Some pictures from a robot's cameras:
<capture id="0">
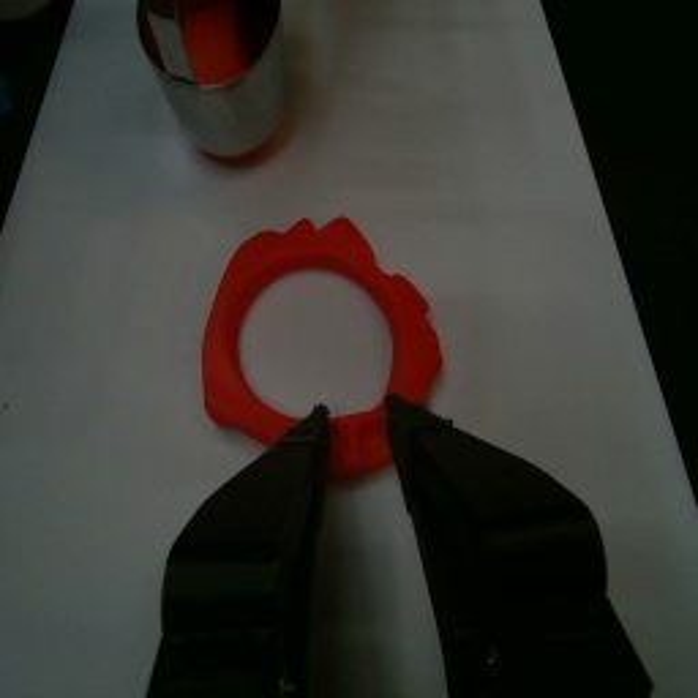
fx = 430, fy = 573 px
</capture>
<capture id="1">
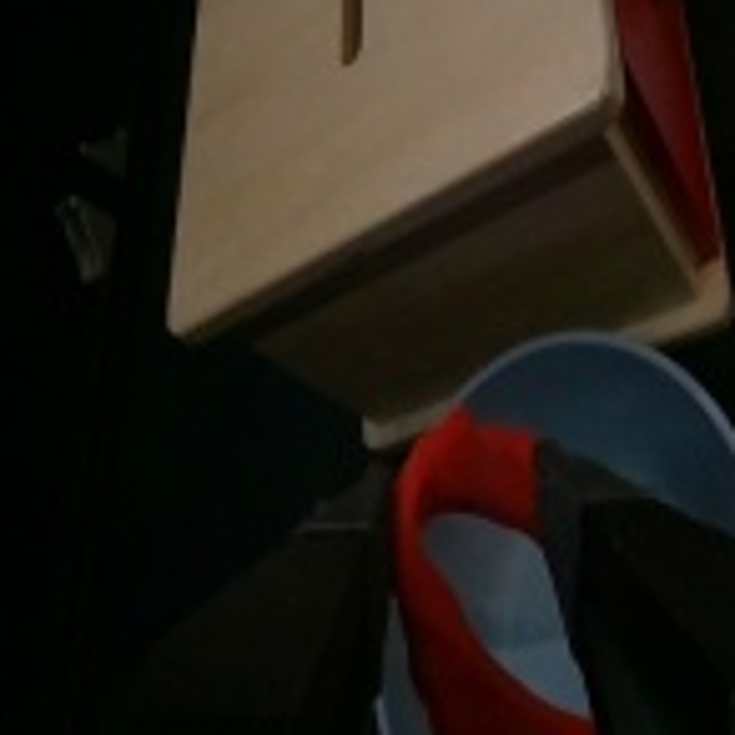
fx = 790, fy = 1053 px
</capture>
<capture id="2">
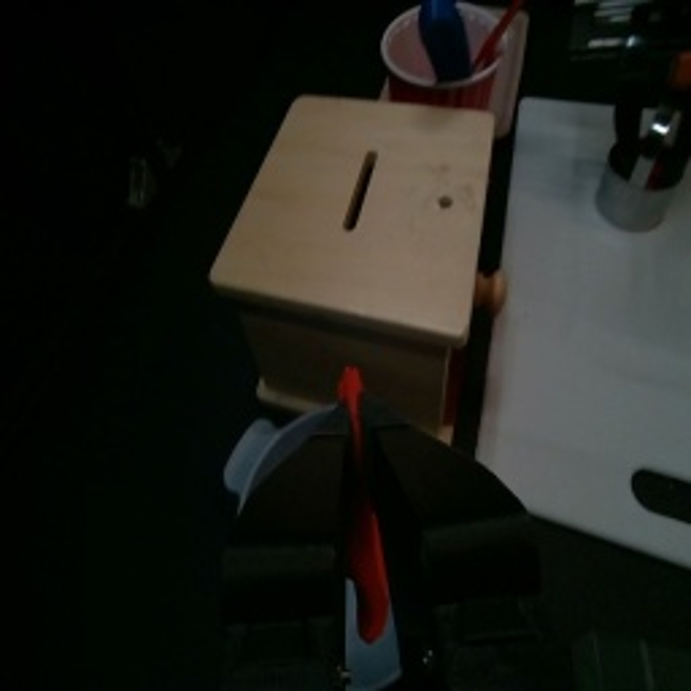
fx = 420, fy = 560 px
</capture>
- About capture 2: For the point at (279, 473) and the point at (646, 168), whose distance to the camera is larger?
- The point at (646, 168).
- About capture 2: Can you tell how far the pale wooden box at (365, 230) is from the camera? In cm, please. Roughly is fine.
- 26 centimetres.
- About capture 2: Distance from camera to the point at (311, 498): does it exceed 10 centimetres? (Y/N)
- N.
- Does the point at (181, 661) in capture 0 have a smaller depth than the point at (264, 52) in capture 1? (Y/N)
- Y.
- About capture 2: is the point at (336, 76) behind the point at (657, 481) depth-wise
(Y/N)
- Y.
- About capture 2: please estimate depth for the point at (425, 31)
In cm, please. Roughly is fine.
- 31 centimetres.
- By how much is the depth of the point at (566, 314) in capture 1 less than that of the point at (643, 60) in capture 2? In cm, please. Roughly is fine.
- 6 centimetres.
